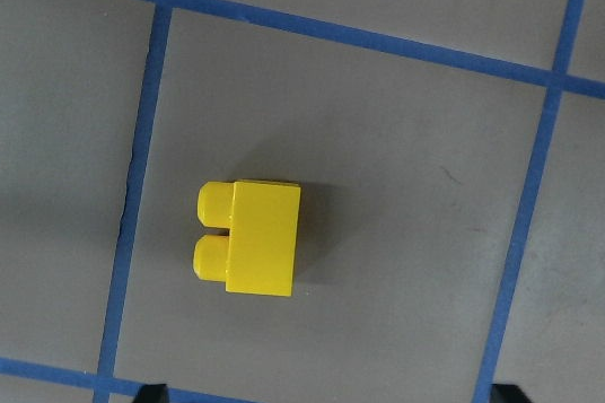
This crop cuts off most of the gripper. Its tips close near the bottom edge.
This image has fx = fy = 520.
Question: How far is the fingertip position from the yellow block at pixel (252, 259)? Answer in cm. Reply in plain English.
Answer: 12.7 centimeters, roughly.

